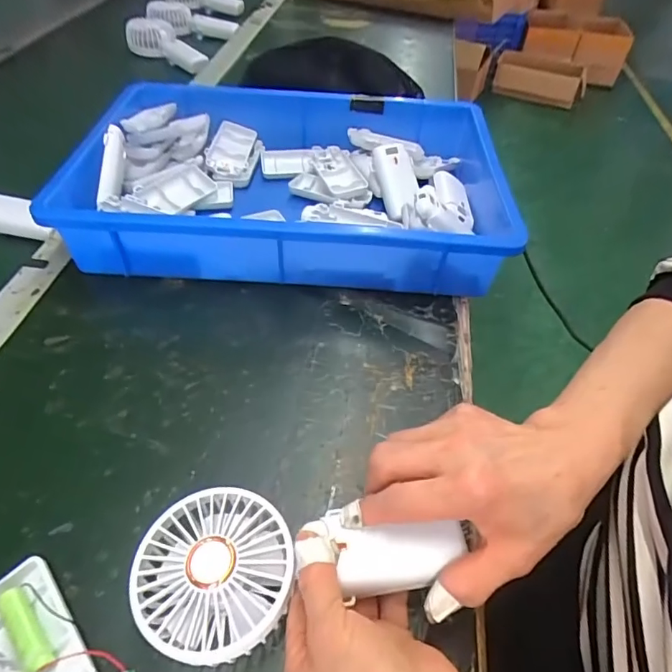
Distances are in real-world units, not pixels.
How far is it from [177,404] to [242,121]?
0.42 metres

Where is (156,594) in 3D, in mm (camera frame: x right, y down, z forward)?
(-94, 137, 255)

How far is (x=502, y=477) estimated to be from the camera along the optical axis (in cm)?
23.7

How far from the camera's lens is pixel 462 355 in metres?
0.43

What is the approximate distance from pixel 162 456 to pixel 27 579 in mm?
105

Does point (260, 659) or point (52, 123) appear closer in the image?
point (260, 659)

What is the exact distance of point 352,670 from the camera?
208 mm

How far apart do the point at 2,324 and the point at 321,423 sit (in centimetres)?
30.7

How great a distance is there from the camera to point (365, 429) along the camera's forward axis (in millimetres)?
376

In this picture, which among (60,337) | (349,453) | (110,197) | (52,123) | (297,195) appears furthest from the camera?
(52,123)

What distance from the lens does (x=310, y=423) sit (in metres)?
0.38

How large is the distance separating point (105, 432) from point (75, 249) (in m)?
0.19

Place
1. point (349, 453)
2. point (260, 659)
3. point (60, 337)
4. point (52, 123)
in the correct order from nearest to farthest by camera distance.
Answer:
point (260, 659) → point (349, 453) → point (60, 337) → point (52, 123)

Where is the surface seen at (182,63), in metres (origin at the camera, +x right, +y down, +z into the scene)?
(-0.308, -0.548, 0.972)

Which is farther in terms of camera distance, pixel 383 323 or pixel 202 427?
pixel 383 323

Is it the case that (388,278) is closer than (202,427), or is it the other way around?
(202,427)

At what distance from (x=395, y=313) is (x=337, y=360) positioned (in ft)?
0.26

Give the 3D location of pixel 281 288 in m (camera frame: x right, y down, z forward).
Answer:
(-0.054, -0.047, 0.475)

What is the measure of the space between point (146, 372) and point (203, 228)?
13.1cm

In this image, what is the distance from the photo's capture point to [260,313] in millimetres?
454

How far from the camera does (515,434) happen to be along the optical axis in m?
0.27

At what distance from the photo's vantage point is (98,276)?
1.564 ft

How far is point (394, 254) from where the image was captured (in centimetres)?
42.6
